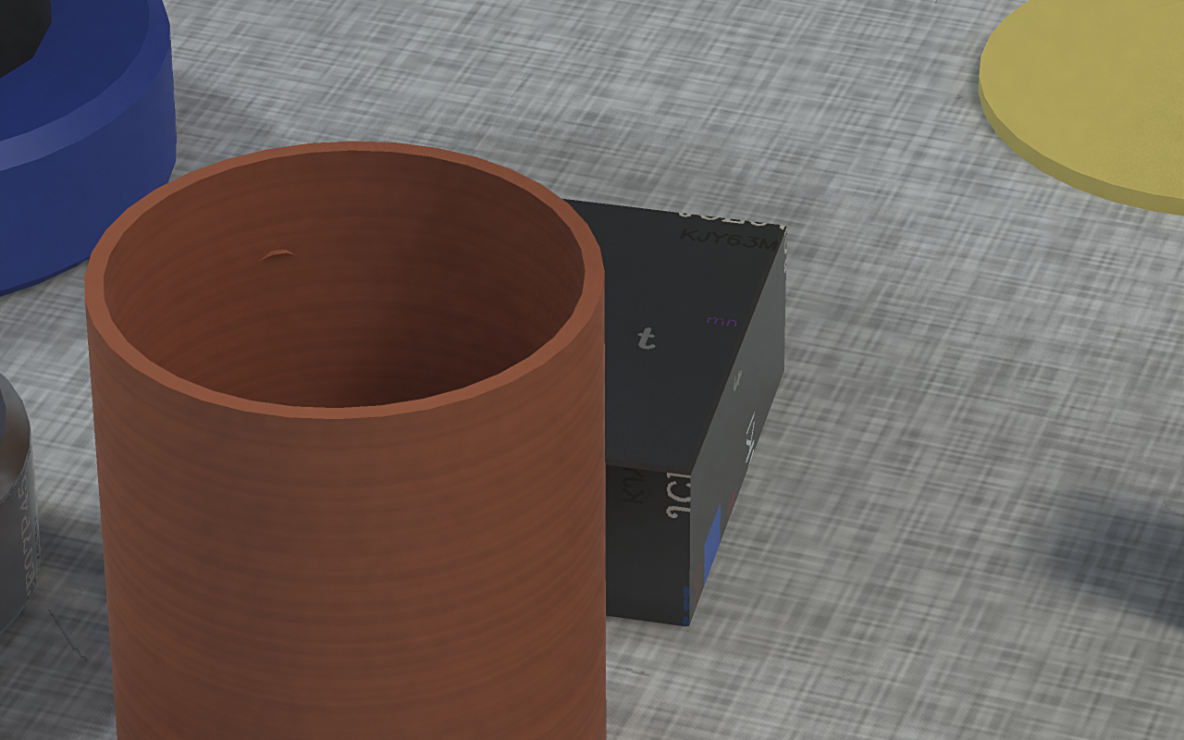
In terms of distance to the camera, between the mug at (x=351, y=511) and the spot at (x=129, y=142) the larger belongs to the spot at (x=129, y=142).
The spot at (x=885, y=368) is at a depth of 948 millimetres.
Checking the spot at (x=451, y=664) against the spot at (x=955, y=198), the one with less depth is the spot at (x=451, y=664).
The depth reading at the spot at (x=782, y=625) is 878 millimetres.
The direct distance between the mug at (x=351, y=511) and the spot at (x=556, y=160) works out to 281 millimetres.
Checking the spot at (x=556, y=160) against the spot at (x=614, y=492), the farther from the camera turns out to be the spot at (x=556, y=160).
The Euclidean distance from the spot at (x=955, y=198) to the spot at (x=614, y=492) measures 164 millimetres.
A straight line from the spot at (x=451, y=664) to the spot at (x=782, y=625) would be 128 millimetres long.
